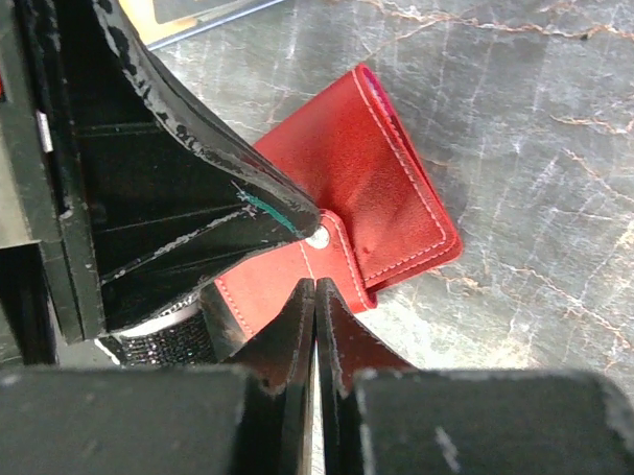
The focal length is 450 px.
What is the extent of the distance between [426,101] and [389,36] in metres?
0.03

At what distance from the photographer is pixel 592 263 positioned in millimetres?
147

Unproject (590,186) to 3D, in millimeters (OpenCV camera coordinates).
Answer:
(88, -16, 143)

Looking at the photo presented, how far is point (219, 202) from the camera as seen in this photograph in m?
0.13

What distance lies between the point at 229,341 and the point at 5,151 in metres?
0.18

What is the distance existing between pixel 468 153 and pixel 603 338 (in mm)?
77

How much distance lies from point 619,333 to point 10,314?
171mm

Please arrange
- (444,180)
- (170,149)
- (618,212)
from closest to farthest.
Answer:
1. (170,149)
2. (618,212)
3. (444,180)

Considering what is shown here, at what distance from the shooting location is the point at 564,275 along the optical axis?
152mm

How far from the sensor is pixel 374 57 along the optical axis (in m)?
0.17

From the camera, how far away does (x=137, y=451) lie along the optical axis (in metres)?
0.03

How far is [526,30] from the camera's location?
143 mm

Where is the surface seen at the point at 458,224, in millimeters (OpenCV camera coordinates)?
(52, -5, 166)

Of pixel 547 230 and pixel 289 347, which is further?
pixel 547 230

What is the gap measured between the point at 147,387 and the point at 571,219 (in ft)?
0.49

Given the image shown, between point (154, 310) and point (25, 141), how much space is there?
0.244 feet

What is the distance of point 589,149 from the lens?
0.463 ft

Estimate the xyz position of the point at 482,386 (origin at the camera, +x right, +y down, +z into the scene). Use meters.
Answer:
(0.012, 0.011, 0.033)

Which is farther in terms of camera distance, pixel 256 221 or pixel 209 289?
pixel 209 289

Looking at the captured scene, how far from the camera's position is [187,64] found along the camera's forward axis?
212 mm

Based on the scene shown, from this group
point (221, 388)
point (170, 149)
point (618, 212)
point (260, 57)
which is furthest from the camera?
point (260, 57)

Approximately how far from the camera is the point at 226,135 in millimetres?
121

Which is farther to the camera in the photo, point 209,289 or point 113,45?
point 209,289
